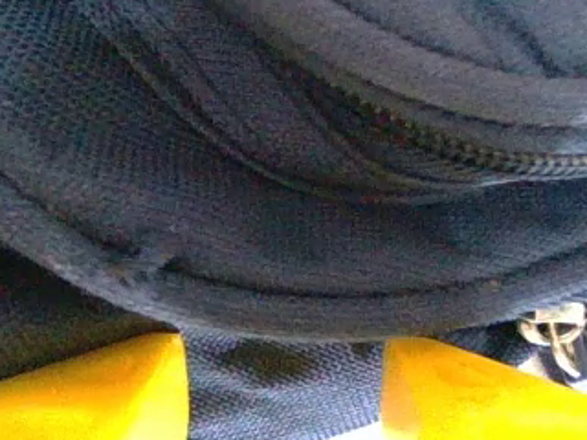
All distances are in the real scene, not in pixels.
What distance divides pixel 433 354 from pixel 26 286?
0.05 meters

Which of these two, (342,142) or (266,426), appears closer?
(342,142)

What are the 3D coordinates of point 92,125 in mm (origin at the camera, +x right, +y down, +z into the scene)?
(-21, -10, 73)

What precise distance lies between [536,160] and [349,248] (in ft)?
0.07

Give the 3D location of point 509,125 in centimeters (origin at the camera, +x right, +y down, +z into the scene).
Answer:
(2.2, -1.0, 7.5)

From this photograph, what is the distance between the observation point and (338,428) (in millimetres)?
105

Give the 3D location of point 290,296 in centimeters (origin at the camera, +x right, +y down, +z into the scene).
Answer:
(0.0, 0.8, 8.3)

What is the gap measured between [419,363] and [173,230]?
3.2 centimetres

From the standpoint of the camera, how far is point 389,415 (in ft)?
0.31

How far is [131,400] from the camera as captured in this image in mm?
74

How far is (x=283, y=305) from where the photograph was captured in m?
0.08

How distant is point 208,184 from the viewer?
7.9cm

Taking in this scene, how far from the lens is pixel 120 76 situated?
0.245 feet

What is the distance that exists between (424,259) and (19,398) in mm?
47

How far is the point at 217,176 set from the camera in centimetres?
8.0

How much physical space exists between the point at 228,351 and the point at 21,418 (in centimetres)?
2.8

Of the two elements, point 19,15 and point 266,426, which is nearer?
point 19,15

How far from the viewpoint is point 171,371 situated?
86mm

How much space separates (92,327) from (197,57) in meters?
0.03

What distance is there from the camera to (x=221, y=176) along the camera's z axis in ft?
0.26
